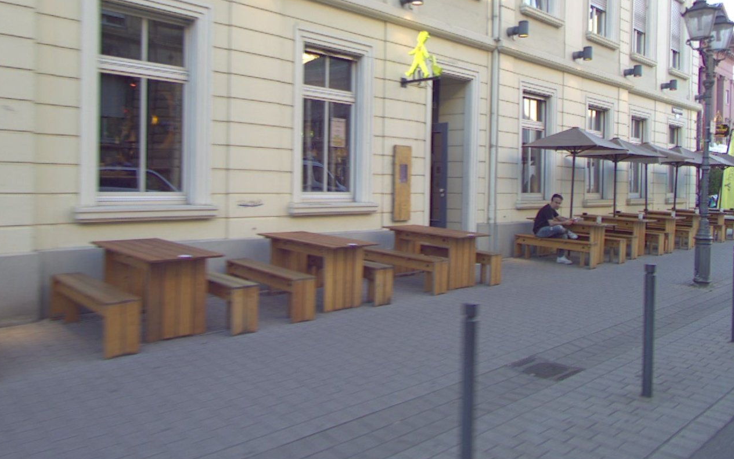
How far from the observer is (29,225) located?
18.2 feet

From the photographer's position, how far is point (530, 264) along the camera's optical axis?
10.7 m

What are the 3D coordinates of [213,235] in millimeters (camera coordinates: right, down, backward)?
(-1936, 75, -7178)

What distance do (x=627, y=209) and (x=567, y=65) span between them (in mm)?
4728

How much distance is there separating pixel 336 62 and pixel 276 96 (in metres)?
1.80

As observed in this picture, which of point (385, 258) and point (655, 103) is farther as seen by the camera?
point (655, 103)

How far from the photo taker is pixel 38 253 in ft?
18.3

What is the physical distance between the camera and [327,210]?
331 inches

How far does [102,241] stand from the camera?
19.7 feet

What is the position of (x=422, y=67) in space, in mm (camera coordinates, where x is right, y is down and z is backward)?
(897, -2540, -9332)

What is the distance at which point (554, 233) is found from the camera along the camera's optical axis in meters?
11.4

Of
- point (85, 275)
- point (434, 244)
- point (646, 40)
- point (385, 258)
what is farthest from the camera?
point (646, 40)

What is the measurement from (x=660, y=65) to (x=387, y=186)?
39.9 feet

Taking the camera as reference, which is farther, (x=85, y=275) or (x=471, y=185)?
(x=471, y=185)

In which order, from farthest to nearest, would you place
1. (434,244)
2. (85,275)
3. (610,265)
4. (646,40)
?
(646,40) > (610,265) > (434,244) > (85,275)

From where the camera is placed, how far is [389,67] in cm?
922

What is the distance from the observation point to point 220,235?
725 centimetres

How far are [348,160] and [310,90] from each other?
1319mm

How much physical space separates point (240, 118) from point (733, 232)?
17212 millimetres

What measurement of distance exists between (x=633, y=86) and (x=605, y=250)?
17.8ft

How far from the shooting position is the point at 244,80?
24.1 feet

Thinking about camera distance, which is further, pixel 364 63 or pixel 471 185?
pixel 471 185

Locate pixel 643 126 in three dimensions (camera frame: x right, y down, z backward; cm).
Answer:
(799, -289, -1727)
